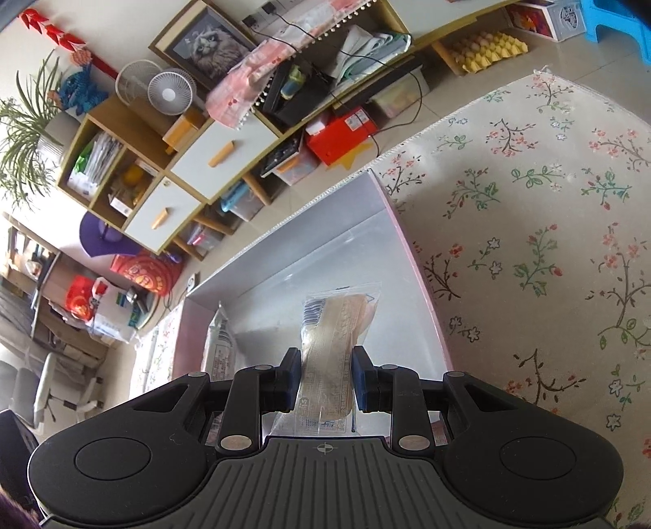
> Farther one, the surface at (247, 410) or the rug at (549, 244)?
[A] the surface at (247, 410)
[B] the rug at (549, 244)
B
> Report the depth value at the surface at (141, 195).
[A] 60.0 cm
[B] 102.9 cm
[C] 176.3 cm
B
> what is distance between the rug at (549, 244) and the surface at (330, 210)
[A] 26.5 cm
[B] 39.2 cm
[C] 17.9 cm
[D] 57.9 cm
C
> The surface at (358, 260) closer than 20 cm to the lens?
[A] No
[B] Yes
A
